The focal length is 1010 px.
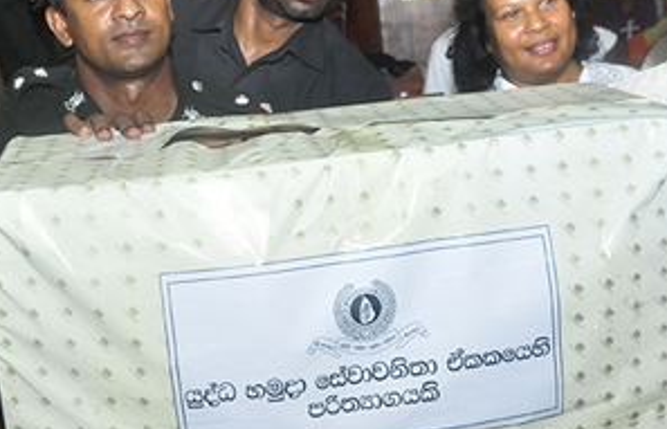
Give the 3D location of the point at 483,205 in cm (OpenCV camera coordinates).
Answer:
(17, -1, 113)

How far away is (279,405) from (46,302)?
0.94 ft

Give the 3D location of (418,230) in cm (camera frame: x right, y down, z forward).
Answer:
(9, 2, 113)

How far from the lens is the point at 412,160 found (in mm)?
1125

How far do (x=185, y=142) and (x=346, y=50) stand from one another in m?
1.42

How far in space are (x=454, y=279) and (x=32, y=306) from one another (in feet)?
1.56

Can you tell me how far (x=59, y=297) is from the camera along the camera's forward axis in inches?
44.0

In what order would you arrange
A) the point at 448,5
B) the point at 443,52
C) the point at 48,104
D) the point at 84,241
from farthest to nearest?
1. the point at 448,5
2. the point at 443,52
3. the point at 48,104
4. the point at 84,241

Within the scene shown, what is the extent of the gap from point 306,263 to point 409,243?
0.39 ft

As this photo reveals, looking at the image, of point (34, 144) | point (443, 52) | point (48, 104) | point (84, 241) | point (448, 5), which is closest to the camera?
point (84, 241)

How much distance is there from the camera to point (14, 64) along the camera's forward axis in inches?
246

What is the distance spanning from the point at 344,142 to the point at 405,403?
31cm

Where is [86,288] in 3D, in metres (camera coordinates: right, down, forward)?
(-0.27, 0.08, 1.11)

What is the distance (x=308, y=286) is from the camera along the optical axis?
3.66 feet

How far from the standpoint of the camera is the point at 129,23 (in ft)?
6.65

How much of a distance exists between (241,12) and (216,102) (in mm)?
526

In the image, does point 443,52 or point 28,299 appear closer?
point 28,299

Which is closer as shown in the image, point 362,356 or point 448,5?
point 362,356

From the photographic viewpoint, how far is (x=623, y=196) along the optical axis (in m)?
1.16

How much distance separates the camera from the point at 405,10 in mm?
5655

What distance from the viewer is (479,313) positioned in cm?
115

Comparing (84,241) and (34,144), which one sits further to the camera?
(34,144)

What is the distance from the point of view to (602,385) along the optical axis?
47.2 inches
